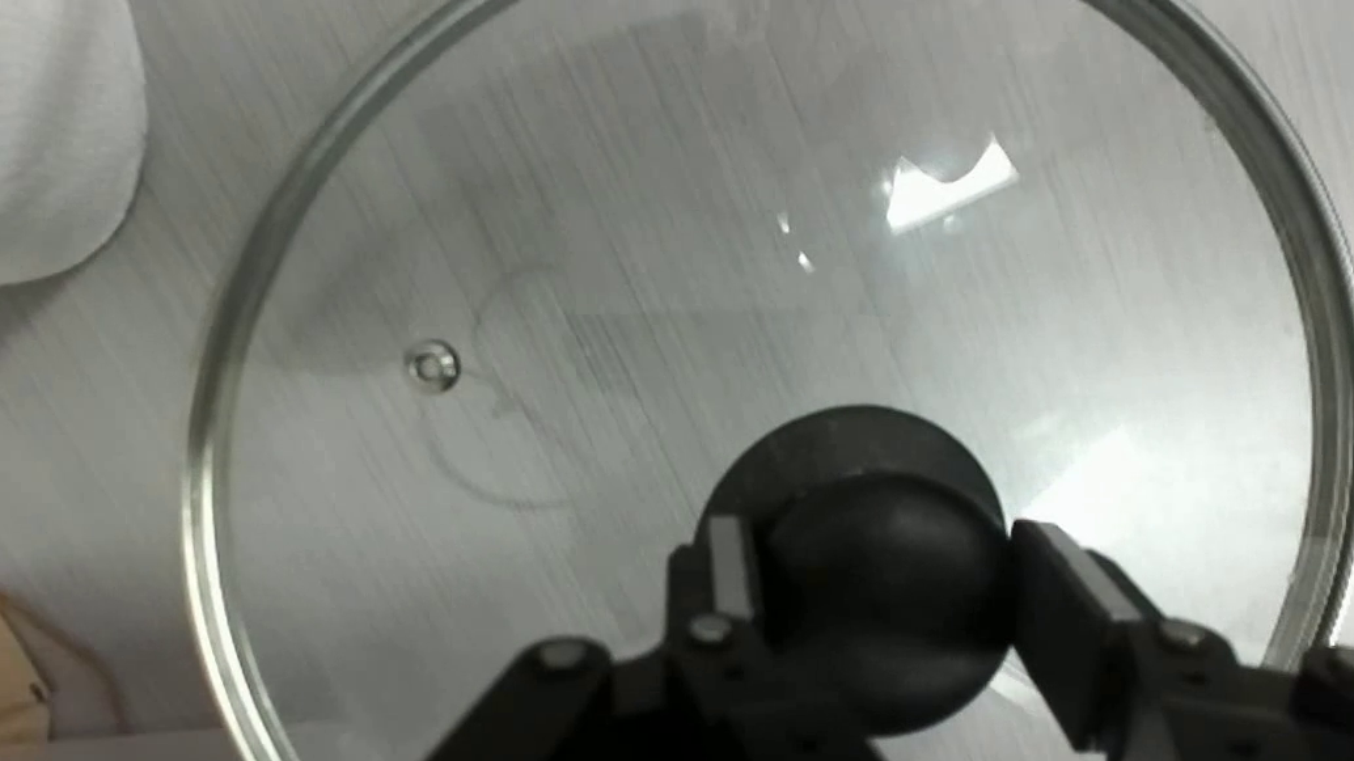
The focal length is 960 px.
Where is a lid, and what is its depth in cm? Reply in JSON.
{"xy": [664, 224], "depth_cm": 29.7}
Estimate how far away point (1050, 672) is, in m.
0.15
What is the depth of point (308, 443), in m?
0.31
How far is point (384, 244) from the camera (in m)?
0.29
